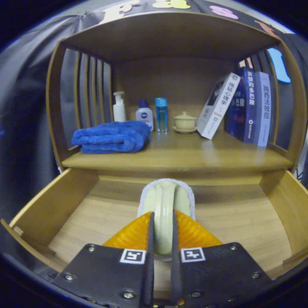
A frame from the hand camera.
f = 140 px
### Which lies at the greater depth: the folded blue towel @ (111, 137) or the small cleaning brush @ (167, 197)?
the folded blue towel

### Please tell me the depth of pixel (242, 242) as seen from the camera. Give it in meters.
0.163 m

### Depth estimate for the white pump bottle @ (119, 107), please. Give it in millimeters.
474 mm

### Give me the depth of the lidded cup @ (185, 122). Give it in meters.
0.435 m

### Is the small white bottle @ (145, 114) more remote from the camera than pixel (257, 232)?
yes

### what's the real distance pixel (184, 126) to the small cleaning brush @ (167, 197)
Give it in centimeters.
34.8 cm

